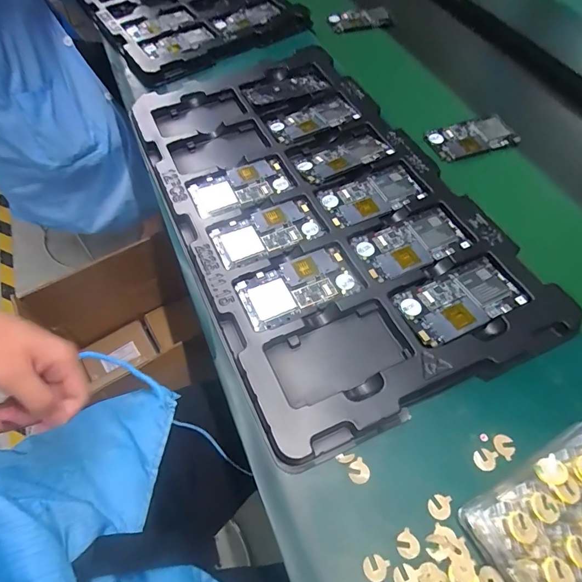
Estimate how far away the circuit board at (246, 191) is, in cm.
50.6
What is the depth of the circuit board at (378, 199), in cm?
48.9
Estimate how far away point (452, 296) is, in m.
0.40
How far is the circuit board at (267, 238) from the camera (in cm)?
47.0
